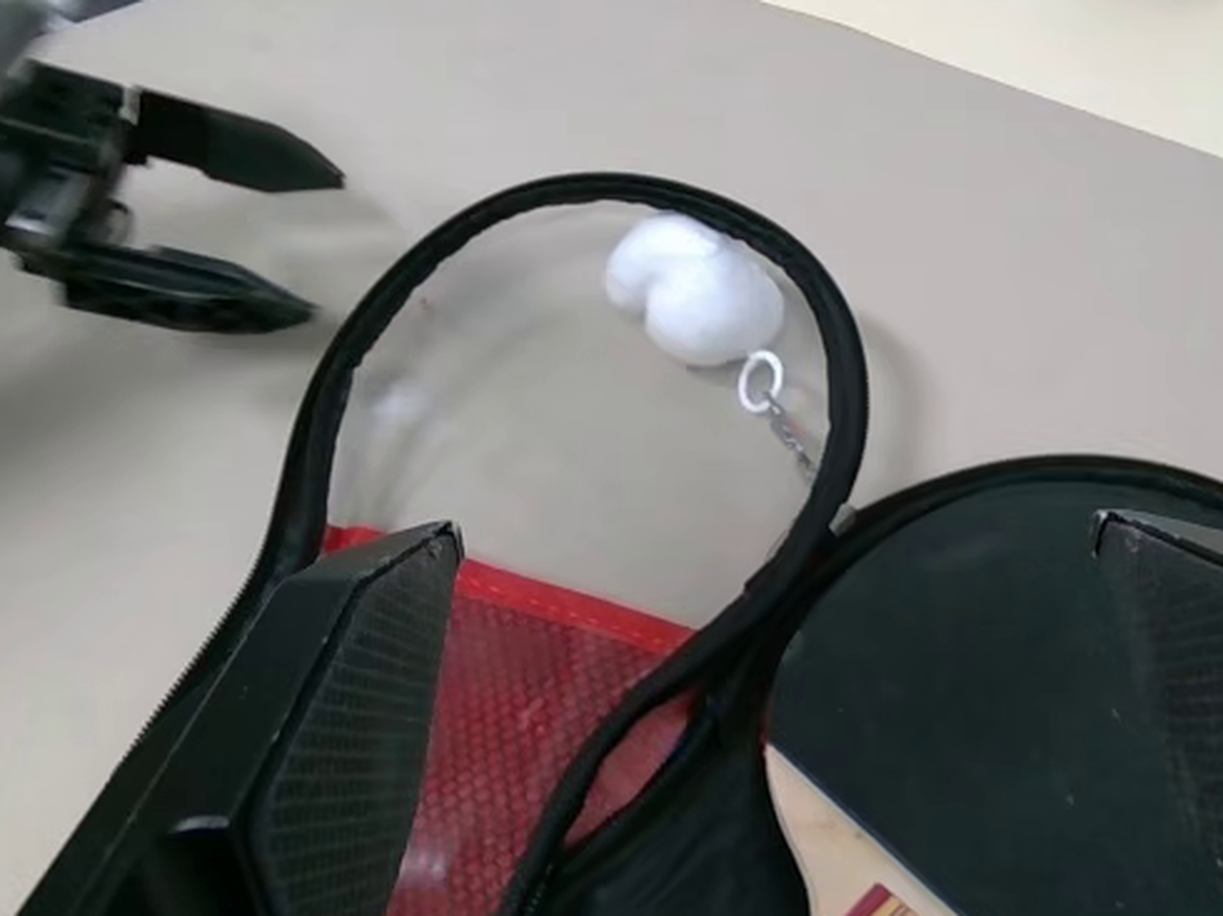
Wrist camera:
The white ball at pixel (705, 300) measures 5.9 cm across.
